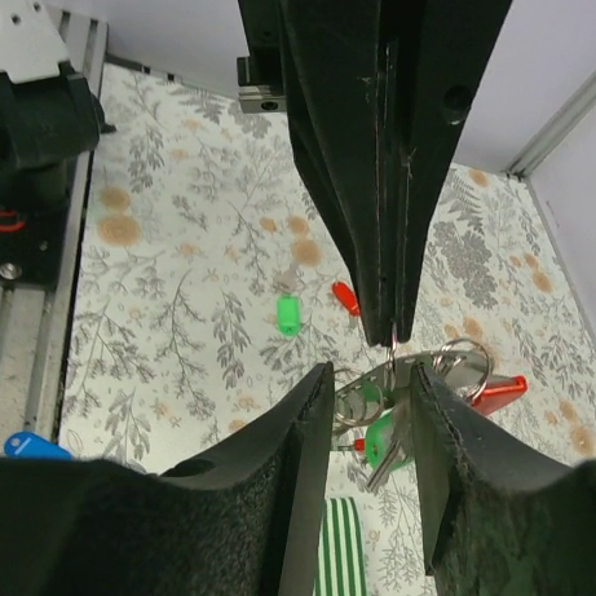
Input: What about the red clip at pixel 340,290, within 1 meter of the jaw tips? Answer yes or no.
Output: Yes
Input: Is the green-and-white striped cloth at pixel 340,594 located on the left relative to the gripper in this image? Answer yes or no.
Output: Yes
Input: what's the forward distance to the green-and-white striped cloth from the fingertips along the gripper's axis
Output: 0.006 meters
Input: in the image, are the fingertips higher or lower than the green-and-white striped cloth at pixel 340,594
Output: Higher
